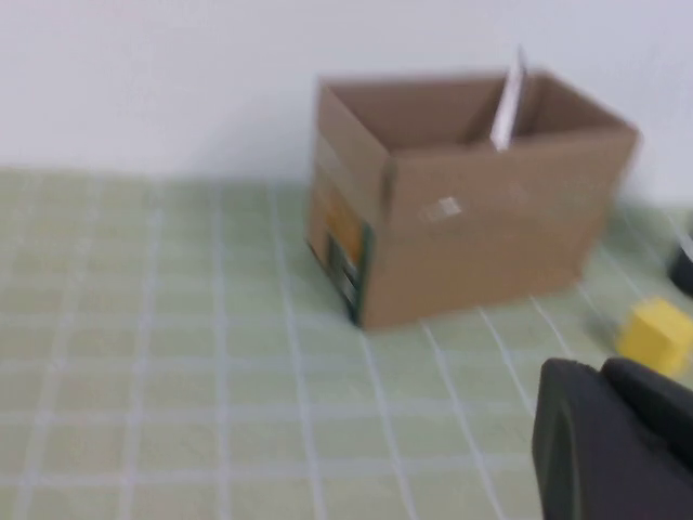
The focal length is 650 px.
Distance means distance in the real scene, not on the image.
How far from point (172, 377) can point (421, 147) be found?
240mm

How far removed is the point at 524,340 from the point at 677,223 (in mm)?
242

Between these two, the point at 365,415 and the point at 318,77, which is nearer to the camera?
the point at 365,415

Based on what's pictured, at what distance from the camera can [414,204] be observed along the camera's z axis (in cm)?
37.6

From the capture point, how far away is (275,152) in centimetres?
56.0

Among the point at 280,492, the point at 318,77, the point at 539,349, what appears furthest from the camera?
the point at 318,77

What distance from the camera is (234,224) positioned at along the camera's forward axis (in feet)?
1.69

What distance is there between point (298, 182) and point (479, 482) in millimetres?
317

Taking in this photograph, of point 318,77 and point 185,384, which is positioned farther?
point 318,77

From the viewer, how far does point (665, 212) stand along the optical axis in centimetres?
59.6

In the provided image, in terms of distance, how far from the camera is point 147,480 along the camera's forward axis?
1.084 ft

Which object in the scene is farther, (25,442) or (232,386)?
(232,386)

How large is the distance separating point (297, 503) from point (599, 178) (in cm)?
27.8

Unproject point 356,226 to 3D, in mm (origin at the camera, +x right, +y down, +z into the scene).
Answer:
(9, -26, 406)

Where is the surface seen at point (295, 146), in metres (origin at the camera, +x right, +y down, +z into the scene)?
(-0.041, -0.105, 0.559)

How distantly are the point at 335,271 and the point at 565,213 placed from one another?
159 millimetres

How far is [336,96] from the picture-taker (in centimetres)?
40.8

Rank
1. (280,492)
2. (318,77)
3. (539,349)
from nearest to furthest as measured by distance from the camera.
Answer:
(280,492) → (539,349) → (318,77)

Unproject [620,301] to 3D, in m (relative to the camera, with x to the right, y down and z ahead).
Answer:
(0.205, 0.024, 0.486)

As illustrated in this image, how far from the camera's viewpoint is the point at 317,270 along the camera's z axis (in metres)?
0.48

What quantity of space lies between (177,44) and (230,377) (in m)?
0.26

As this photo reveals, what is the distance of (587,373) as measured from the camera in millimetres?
104

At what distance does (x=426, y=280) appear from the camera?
16.56 inches
